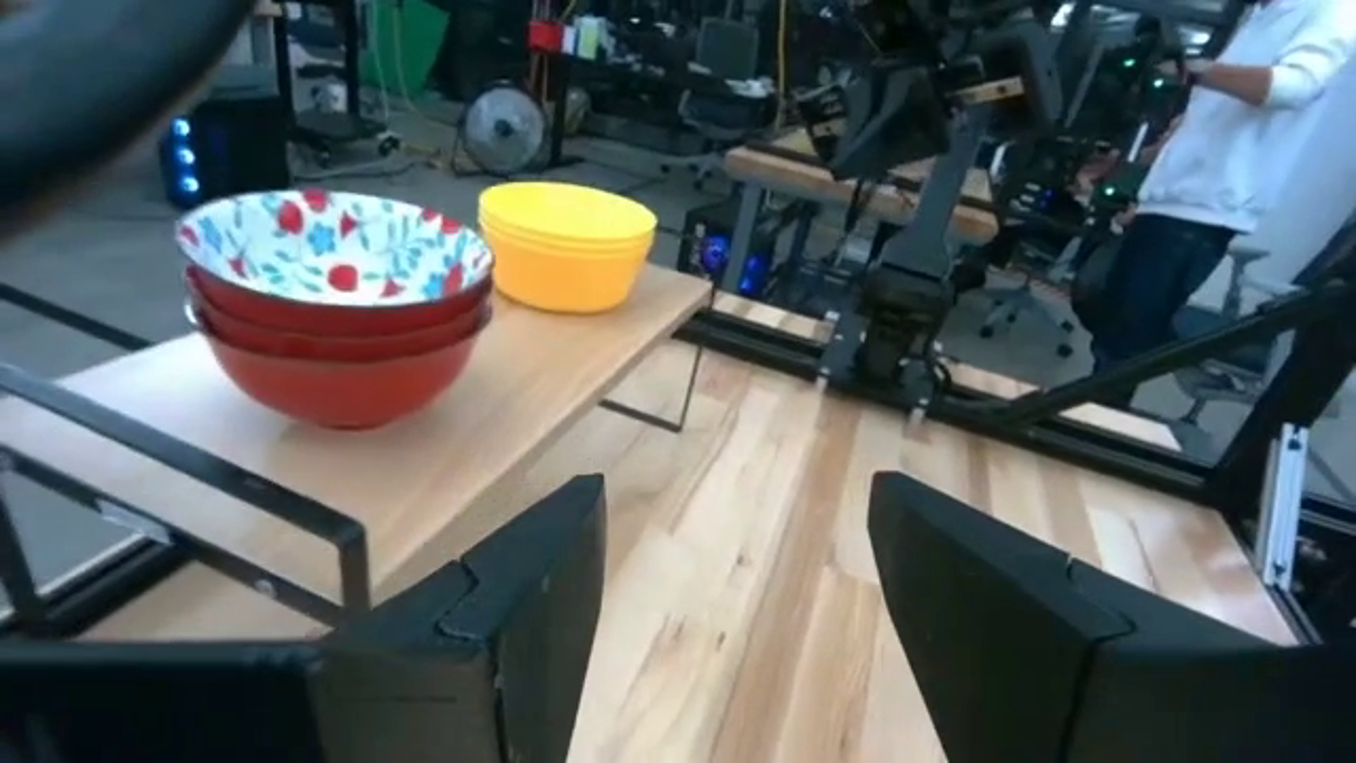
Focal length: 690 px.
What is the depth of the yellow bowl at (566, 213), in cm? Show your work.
Actual span ≈ 11.8 cm
Opposite edges: (479, 200), (655, 225)
Span in pixels = √((655 - 479)² + (225 - 200)²) = 178 px
Depth = focal length × actual span / span in pixels = 690 × 11.8 / 178 = 45.7 cm
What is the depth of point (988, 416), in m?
0.733
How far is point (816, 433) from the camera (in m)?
0.677
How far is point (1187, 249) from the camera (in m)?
2.021
